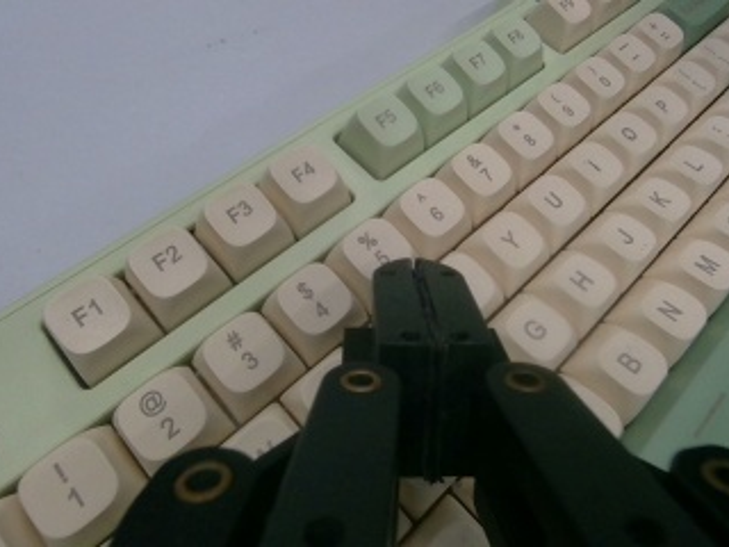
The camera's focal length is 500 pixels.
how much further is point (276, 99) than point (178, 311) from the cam Around 8.2 cm, I think.
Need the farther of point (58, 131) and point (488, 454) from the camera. My answer is point (58, 131).
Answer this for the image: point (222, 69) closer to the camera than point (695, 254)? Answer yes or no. no
